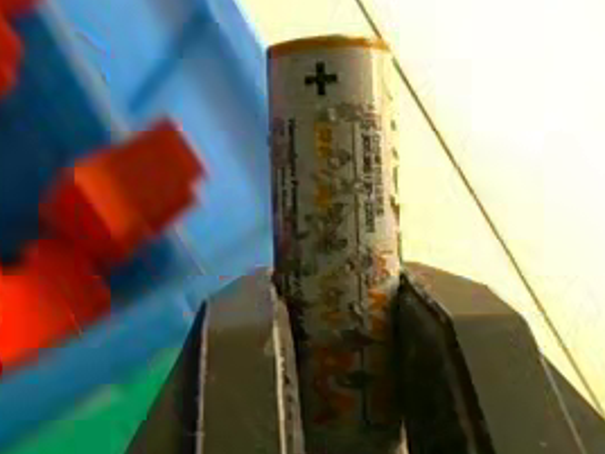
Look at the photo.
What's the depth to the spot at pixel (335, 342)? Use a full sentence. The depth at the spot at pixel (335, 342) is 9.4 centimetres.
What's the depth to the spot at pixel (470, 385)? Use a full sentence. The depth at the spot at pixel (470, 385) is 7.3 centimetres.
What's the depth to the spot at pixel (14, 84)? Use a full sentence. The depth at the spot at pixel (14, 84) is 22.1 centimetres.
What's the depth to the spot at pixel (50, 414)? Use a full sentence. The depth at the spot at pixel (50, 414) is 14.9 centimetres.
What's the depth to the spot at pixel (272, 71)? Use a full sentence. The depth at the spot at pixel (272, 71) is 9.9 centimetres.
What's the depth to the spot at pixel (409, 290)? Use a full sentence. The depth at the spot at pixel (409, 290) is 9.5 centimetres.
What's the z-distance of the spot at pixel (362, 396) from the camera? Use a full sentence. Seen from the camera, the spot at pixel (362, 396) lies at a depth of 9.4 centimetres.
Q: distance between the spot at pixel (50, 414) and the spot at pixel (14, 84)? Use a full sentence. The distance separating the spot at pixel (50, 414) and the spot at pixel (14, 84) is roughly 10.3 centimetres.
